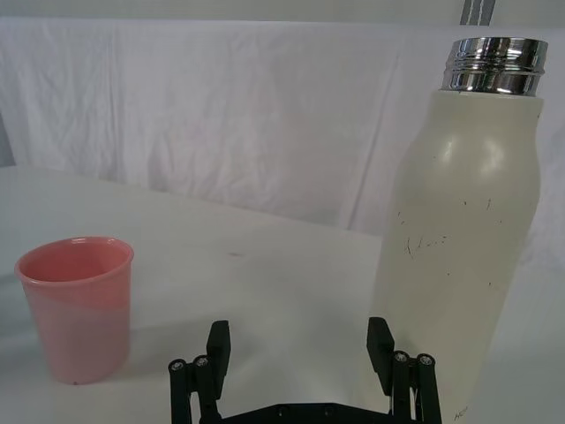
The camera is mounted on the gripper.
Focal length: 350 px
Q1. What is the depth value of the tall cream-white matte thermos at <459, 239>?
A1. Approximately 15 cm.

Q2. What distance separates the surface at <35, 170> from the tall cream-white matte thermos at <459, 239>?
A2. Approximately 93 cm.

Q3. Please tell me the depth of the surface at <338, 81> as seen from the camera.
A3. Approximately 55 cm.

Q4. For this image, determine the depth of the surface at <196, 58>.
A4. Approximately 63 cm.

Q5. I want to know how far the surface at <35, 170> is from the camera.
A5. Approximately 80 cm.

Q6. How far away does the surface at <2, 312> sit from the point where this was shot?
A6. Approximately 31 cm.

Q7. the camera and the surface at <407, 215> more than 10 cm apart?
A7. Yes.

